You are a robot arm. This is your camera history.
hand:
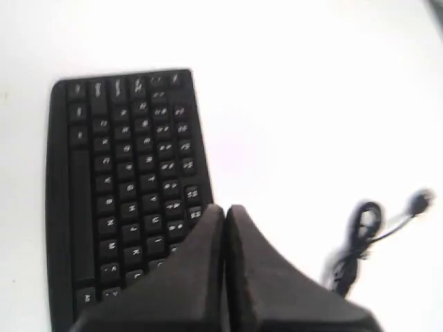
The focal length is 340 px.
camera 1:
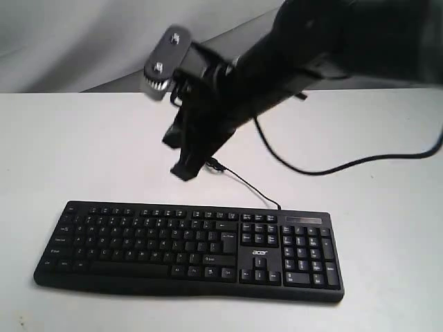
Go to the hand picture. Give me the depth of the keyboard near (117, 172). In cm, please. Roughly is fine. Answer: approx. 31 cm
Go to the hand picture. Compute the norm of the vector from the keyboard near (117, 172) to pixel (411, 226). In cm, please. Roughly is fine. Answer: approx. 31 cm
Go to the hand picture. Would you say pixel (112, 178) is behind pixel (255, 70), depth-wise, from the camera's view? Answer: no
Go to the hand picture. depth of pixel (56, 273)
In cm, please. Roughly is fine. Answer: approx. 28 cm
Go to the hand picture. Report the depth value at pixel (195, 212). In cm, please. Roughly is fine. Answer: approx. 31 cm
